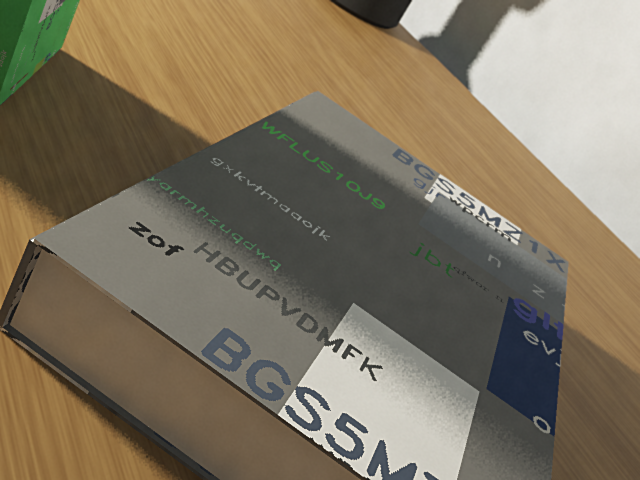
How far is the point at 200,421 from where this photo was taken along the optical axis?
0.167 m

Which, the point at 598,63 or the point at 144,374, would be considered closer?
the point at 144,374

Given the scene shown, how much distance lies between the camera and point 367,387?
0.589ft

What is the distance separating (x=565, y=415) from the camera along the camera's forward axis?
0.274 metres

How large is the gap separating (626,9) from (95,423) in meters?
0.515

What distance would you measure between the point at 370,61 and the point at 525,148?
0.418 feet

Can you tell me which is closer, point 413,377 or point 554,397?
point 413,377

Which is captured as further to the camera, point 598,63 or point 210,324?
point 598,63

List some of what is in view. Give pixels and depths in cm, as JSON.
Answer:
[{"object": "book", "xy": [305, 311], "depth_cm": 19.1}]

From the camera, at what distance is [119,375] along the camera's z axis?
17.0 centimetres

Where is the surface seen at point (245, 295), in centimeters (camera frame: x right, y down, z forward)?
(-1.8, 1.3, 18.4)

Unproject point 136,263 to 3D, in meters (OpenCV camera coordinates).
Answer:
(-0.041, 0.005, 0.172)

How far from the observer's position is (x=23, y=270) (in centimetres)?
16.5

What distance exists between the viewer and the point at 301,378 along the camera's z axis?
0.170 m

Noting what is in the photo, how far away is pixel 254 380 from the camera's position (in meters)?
0.161

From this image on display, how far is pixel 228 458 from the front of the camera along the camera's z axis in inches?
6.60

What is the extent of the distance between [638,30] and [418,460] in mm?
471

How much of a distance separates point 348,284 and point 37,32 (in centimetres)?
13.1
